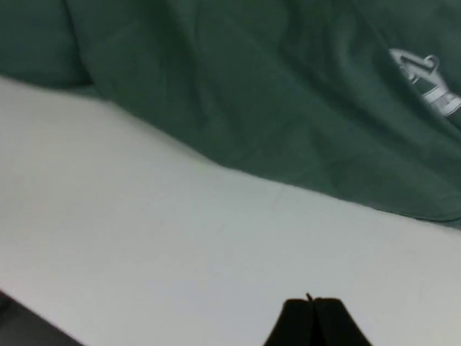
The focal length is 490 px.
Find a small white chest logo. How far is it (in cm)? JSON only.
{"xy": [418, 67], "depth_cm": 30.4}
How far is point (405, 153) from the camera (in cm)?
30.6
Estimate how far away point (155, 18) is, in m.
0.340
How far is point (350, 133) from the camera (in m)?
0.310
